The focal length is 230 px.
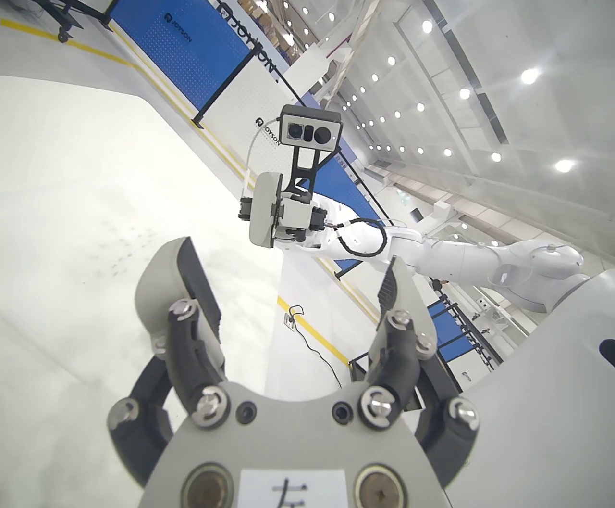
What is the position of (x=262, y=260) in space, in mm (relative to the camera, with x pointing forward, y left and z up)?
(611, 97, -17)

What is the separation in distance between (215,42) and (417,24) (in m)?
3.376

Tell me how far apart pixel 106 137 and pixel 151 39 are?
3130mm

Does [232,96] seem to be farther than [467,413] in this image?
Yes

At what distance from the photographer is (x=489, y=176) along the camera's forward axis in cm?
459.7

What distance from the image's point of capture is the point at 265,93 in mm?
2564

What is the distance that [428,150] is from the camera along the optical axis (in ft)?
18.400

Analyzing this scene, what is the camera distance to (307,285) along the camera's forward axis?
2.814 m

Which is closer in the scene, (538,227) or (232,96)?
(232,96)

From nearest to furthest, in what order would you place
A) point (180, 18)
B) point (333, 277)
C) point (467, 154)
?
point (180, 18) → point (333, 277) → point (467, 154)

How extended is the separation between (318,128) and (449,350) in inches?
154.57

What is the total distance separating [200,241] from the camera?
0.439 m

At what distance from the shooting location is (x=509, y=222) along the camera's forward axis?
175.82 inches

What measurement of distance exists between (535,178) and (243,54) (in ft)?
16.221

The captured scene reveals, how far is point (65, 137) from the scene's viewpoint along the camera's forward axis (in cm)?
30.6

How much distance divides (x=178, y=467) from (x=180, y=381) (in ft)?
0.068

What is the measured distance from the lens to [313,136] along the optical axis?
0.797 ft

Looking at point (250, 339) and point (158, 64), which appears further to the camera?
point (158, 64)

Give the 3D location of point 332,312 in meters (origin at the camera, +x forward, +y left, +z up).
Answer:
(2.960, -0.440, -0.748)

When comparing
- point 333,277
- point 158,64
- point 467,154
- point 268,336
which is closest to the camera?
point 268,336

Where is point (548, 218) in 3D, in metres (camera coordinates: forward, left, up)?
(3.830, -4.536, 0.645)

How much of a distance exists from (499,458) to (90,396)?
1.526ft

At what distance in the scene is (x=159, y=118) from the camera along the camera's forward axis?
584 millimetres
